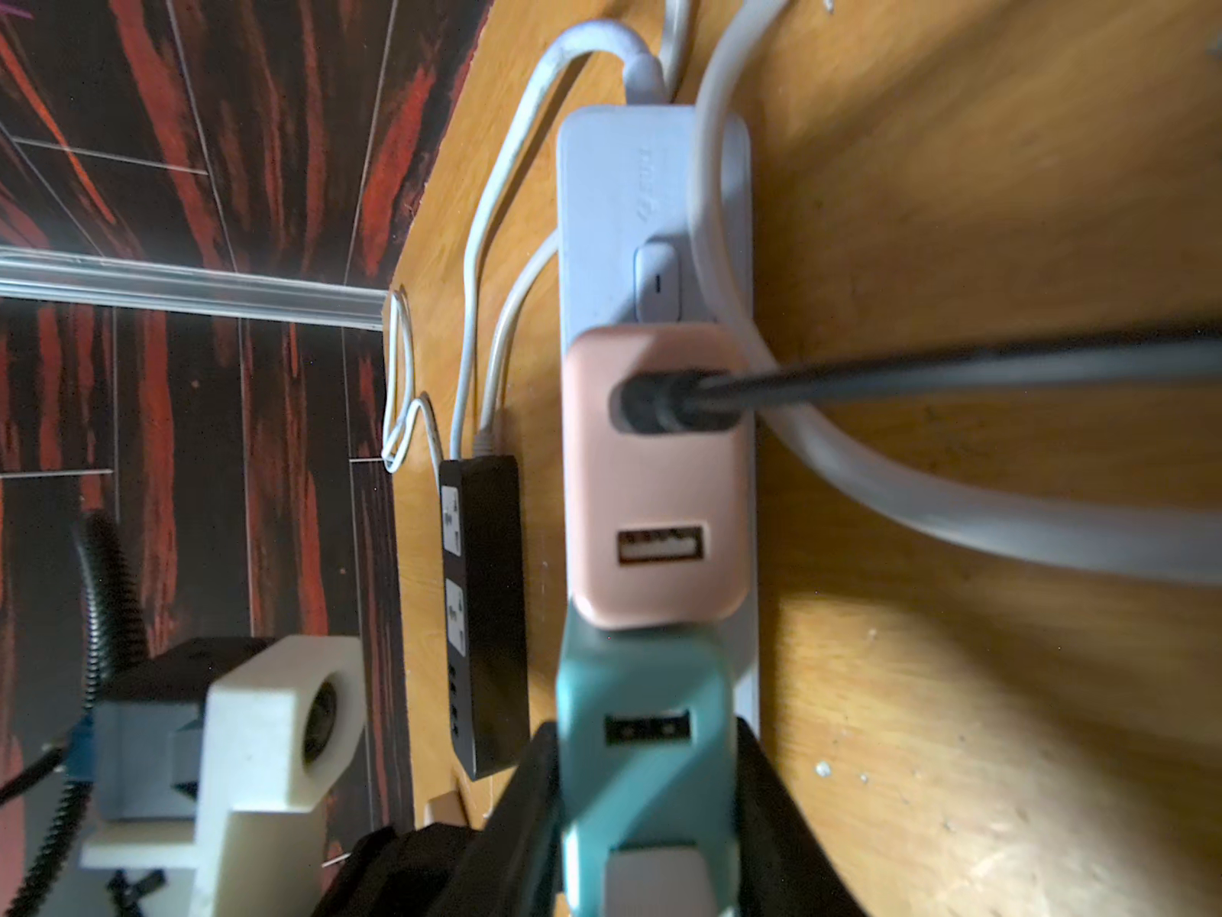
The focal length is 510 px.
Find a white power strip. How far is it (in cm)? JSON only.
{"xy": [626, 269], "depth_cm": 10.7}
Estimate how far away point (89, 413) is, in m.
0.550
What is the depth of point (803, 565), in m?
0.122
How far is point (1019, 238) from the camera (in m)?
0.083
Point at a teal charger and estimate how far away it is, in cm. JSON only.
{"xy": [631, 810], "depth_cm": 7.2}
